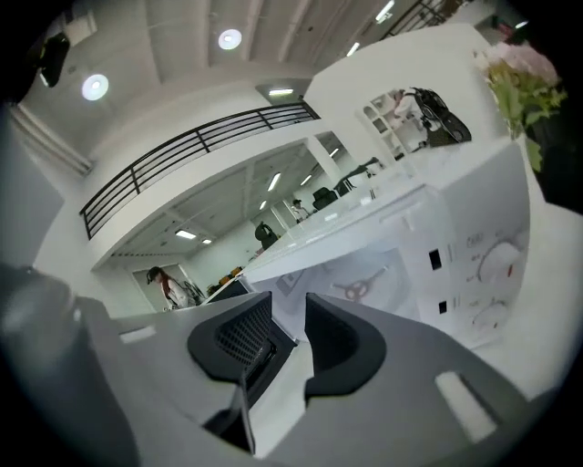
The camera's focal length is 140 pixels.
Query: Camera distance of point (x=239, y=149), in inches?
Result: around 89.1 inches
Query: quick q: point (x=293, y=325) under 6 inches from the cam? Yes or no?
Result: no
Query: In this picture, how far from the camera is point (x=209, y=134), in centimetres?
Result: around 223.7 centimetres
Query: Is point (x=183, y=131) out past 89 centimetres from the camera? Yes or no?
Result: yes
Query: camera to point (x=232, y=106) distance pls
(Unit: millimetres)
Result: around 2453 millimetres
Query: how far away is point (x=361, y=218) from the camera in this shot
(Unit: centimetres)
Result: around 12.0 centimetres
